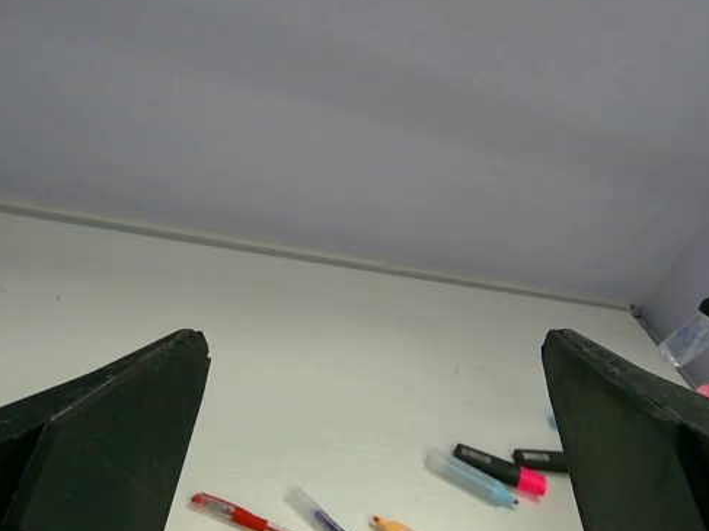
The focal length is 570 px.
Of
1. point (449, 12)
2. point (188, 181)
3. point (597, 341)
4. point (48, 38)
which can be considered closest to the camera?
point (48, 38)

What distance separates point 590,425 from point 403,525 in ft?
1.447

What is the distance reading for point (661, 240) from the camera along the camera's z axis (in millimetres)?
982

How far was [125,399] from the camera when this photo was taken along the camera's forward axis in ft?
0.360

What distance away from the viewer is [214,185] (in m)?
0.764

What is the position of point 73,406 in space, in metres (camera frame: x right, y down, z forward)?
(-0.046, 0.023, 0.096)

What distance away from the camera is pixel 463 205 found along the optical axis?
85.5cm

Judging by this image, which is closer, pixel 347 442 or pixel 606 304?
pixel 347 442

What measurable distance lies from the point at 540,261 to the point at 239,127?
1.778ft

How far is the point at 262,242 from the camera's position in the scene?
2.694ft

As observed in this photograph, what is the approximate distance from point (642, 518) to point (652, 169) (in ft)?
3.031

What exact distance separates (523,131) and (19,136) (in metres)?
0.636

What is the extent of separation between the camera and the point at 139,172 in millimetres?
735

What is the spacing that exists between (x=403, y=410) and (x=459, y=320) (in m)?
0.223

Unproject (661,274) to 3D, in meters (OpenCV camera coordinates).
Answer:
(0.583, 0.017, 1.036)

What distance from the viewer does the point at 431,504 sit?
547 mm

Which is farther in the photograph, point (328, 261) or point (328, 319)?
point (328, 261)

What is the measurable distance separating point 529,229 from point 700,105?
1.028 feet

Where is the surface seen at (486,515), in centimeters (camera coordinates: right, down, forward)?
(13.3, 25.1, 55.6)

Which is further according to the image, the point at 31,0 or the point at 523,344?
the point at 523,344

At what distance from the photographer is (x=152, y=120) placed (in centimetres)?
69.9

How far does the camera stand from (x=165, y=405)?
0.128m

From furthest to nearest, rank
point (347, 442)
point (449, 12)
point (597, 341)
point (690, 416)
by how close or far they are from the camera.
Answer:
point (597, 341)
point (449, 12)
point (347, 442)
point (690, 416)
